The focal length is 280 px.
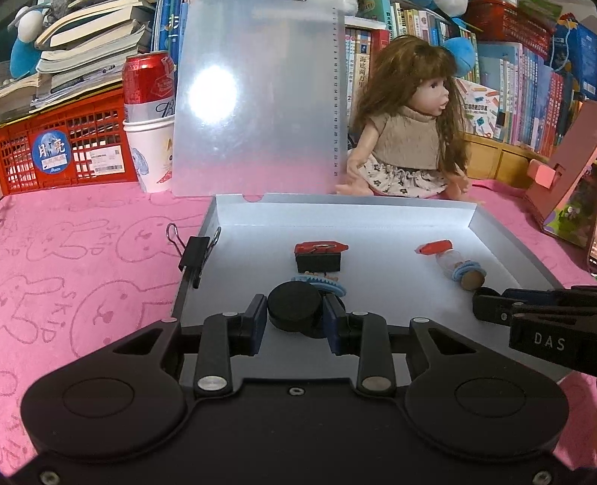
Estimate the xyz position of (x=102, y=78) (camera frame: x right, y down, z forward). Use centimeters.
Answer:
(-26.5, -21.9, 25.9)

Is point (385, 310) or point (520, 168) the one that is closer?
point (385, 310)

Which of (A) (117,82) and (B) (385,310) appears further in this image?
(A) (117,82)

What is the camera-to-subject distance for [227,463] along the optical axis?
37 mm

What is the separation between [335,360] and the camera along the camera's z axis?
155mm

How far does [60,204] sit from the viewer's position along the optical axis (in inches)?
11.59

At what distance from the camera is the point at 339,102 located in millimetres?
339

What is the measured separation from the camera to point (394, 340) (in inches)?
3.59

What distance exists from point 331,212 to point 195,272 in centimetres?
14.5

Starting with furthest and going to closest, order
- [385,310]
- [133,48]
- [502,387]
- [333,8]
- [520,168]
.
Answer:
[520,168] → [333,8] → [133,48] → [385,310] → [502,387]

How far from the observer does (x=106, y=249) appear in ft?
0.74

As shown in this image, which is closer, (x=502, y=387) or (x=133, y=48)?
(x=502, y=387)

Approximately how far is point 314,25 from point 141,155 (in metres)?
0.29

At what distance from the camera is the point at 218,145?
318 millimetres

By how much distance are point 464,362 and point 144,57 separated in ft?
1.20

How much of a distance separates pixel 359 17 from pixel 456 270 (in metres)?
0.41

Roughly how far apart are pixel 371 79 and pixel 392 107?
0.05 metres

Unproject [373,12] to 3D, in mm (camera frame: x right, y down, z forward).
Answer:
(127, -381, 337)

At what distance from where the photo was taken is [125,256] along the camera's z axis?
22.0cm

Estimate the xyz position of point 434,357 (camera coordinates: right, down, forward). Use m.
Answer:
(0.038, 0.032, 0.067)

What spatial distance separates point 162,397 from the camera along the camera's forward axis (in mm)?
51

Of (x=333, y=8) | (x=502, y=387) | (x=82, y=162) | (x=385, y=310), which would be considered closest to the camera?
(x=502, y=387)

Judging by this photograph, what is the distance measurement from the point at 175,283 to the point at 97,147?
12.05 inches
